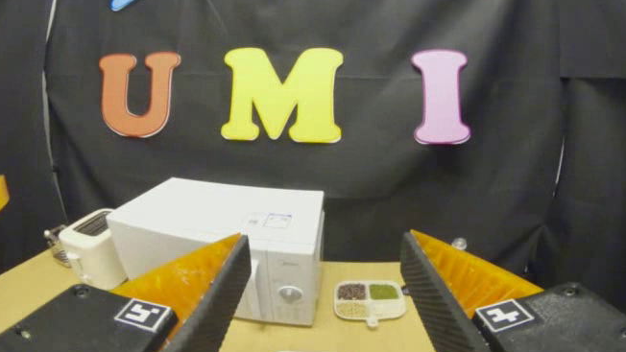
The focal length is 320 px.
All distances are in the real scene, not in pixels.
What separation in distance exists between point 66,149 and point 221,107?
0.694m

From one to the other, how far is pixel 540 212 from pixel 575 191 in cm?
16.8

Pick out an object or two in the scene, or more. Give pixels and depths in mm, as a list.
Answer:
- white toaster (91, 246): 481 mm
- white microwave oven (216, 211): 602 mm

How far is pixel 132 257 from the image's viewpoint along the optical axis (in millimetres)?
515

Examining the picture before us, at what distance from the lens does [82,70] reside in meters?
0.763

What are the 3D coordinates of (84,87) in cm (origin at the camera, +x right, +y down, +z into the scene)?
(-78.0, -29.2, 78.6)

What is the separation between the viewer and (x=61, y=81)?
2.483 ft

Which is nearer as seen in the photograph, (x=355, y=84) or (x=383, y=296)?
(x=383, y=296)

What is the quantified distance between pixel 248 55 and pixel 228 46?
6.9 cm

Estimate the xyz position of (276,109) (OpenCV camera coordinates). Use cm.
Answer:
(-10.9, -21.7, 87.1)

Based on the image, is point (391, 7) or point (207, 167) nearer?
point (391, 7)

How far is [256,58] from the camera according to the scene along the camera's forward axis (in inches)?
32.73

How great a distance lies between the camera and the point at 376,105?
83.8 cm

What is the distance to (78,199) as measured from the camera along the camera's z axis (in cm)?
95.6

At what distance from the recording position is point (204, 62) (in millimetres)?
827

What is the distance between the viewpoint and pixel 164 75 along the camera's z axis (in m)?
0.816

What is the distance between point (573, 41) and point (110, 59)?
60.74 inches
